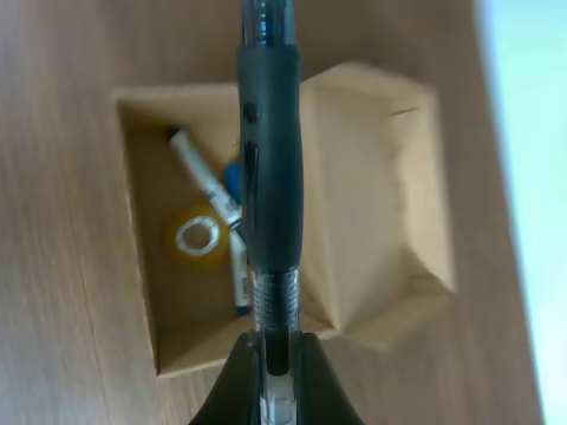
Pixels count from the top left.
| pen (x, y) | (267, 177) |
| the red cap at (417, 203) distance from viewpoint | not found |
